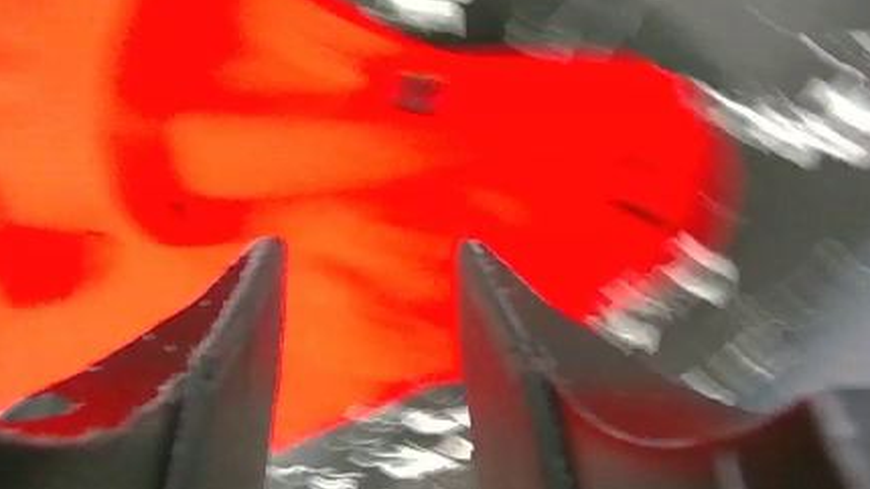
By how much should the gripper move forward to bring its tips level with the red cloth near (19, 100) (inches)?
3.8

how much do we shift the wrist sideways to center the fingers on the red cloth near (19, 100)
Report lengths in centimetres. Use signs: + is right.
-11.3

